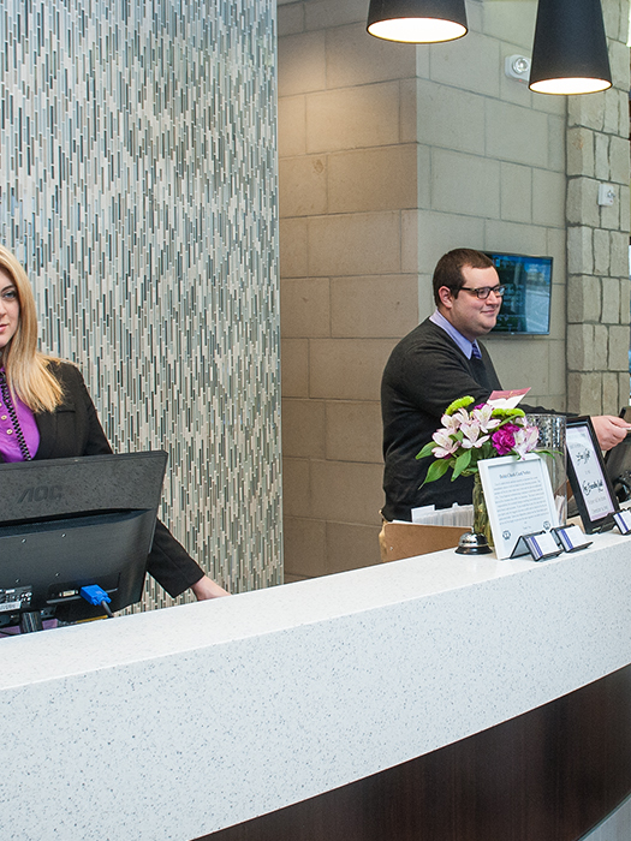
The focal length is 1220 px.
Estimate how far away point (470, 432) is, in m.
2.586
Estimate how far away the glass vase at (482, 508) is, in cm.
257.4
